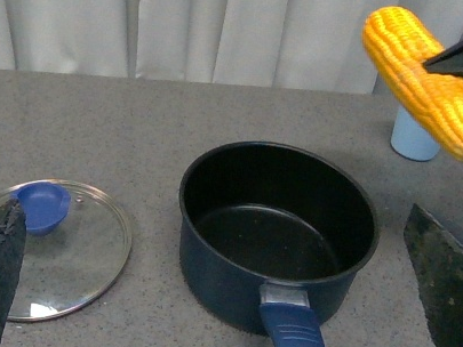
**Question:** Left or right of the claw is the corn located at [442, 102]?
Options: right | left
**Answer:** right

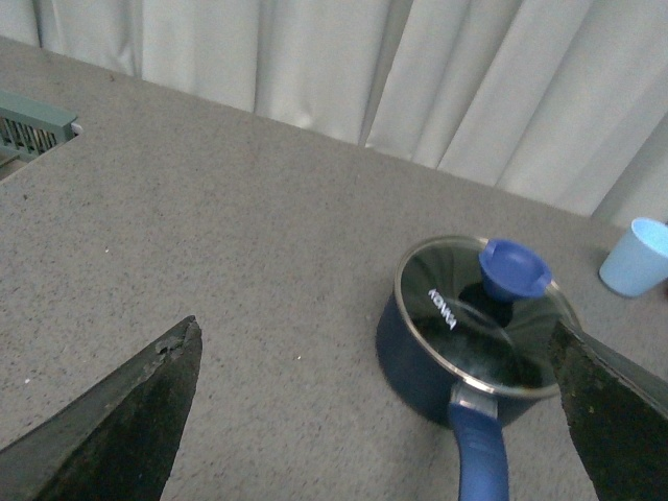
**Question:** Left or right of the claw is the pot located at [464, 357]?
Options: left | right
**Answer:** right

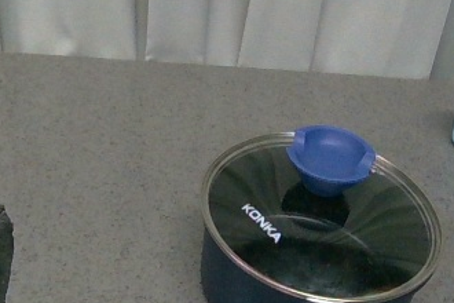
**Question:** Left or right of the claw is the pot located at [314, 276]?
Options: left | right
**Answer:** right

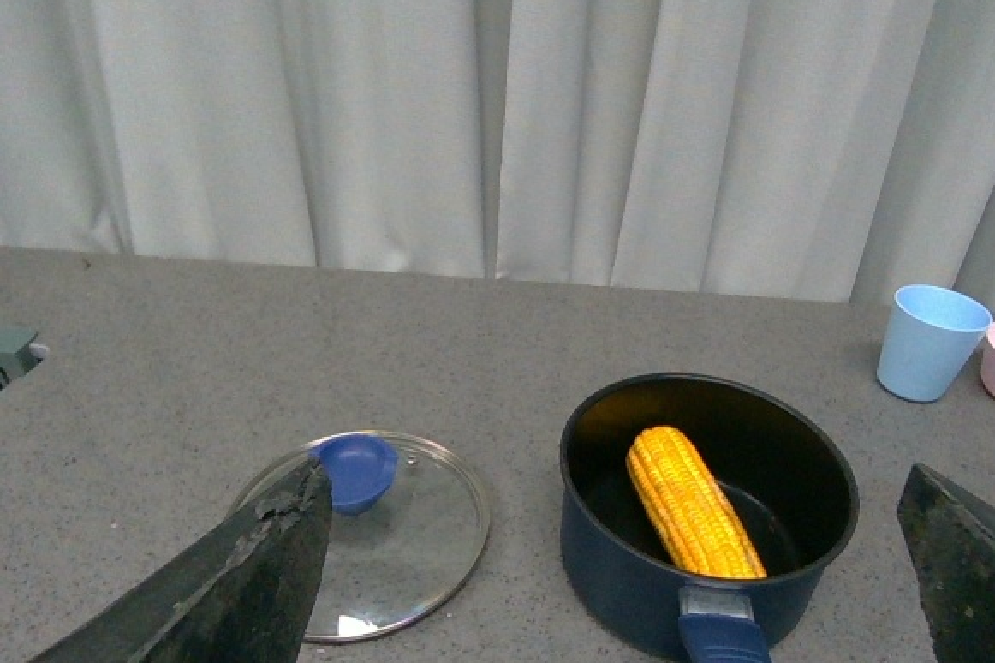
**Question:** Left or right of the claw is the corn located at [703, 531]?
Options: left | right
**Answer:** right

